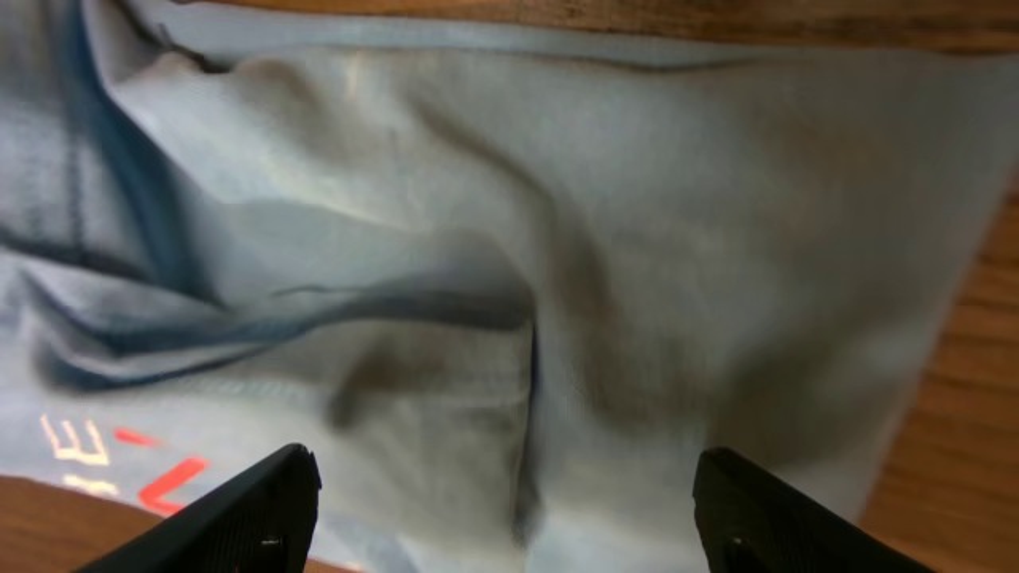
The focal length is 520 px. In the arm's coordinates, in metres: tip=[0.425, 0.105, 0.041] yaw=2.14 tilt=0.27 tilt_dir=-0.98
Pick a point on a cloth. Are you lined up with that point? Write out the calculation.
Cloth: pixel (511, 260)
Going straight down, the gripper lands at: (547, 361)
Error right in the picture ≈ -0.010 m
Error up in the picture ≈ 0.024 m
Picture right, in the arm's axes = (cos(yaw), sin(yaw)) = (cos(2.14), sin(2.14)) = (-0.539, 0.842)
Picture up, in the arm's axes = (-sin(yaw), cos(yaw)) = (-0.842, -0.539)
Move = error right * picture right + error up * picture up = -0.010 * (-0.539, 0.842) + 0.024 * (-0.842, -0.539) = (-0.015, -0.021) m
New position = tip + move = (0.425, 0.105) + (-0.015, -0.021) = (0.410, 0.084) m
Length of the move = sqrt((-0.015)^2 + (-0.021)^2) = 0.026 m
Lined up (within 0.02 m)? 0.026 >= 0.02, so no
